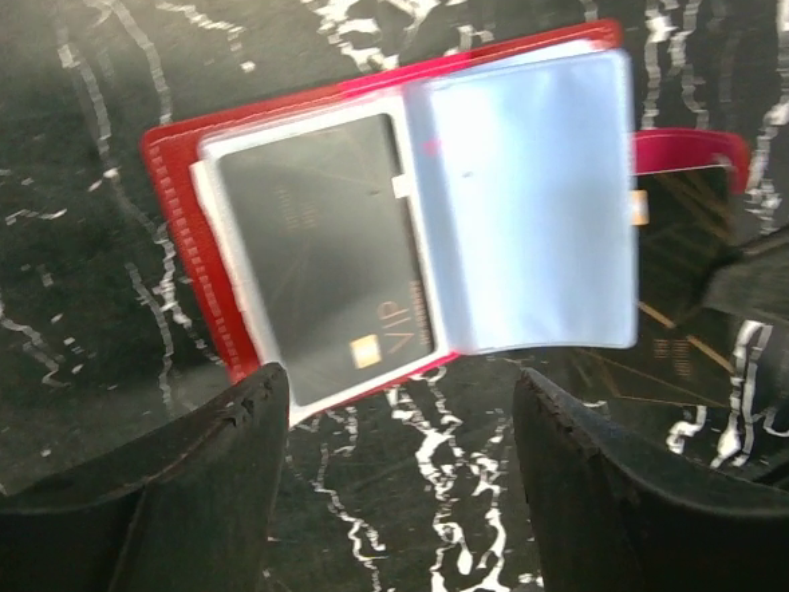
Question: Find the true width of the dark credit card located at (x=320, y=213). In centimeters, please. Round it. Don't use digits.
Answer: Five centimetres.

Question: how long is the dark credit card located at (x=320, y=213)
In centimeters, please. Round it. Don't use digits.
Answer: Eight centimetres.

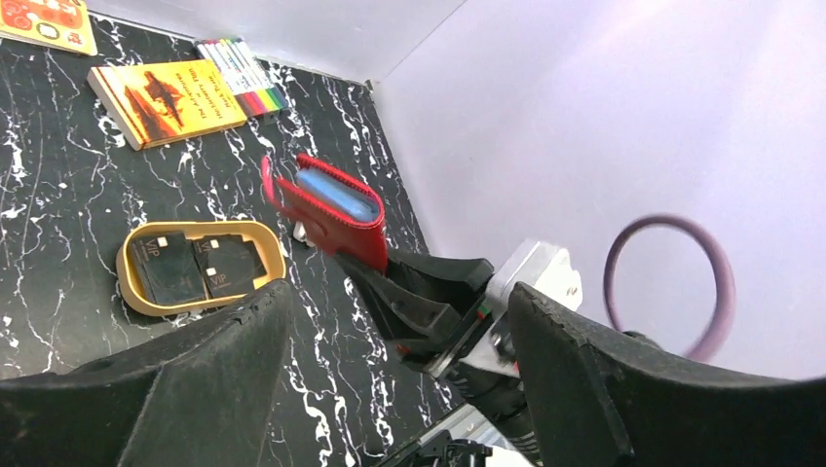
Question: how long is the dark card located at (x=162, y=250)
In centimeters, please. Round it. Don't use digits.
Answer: Nine centimetres.

